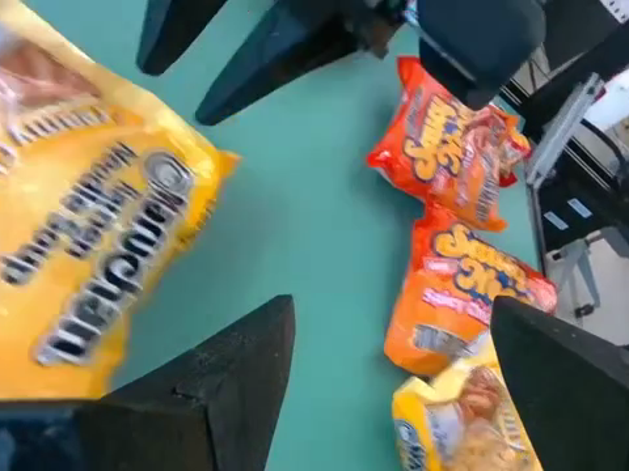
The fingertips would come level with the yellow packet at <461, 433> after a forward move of 61 mm.
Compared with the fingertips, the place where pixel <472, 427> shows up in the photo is lower.
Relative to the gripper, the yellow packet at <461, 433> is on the right.
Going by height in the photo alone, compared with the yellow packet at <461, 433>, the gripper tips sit higher.
